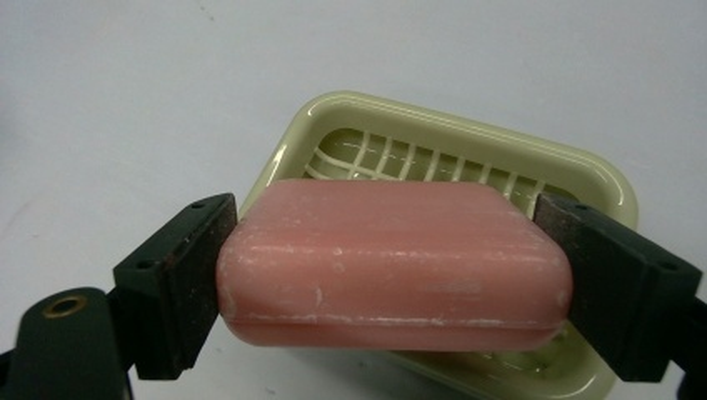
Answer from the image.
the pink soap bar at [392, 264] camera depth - 0.068m
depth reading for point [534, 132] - 0.166m
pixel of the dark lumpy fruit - not in view
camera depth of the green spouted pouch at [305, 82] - not visible
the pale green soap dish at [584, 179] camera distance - 0.121m
